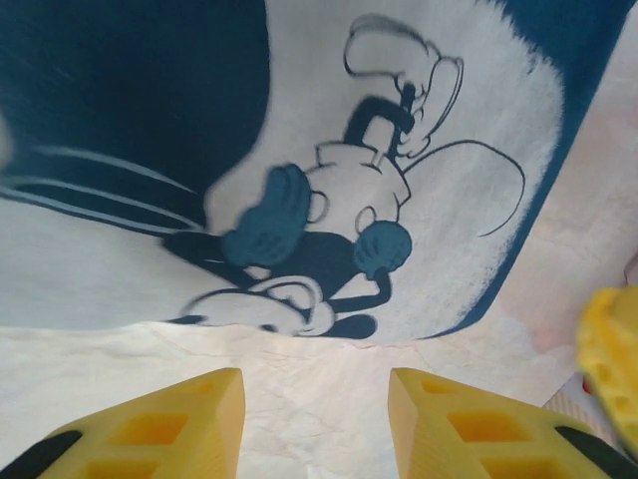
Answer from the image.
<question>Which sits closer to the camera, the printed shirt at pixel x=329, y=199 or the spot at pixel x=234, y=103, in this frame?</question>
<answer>spot at pixel x=234, y=103</answer>
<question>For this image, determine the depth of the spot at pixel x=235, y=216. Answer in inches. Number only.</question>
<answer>5</answer>
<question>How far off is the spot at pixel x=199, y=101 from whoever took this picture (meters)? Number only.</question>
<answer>0.11</answer>
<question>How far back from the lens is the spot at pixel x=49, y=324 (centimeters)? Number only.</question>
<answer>14</answer>
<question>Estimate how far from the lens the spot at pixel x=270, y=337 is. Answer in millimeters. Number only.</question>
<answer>197</answer>
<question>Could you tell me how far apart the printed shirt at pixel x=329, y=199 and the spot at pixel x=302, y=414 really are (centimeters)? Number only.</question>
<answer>17</answer>
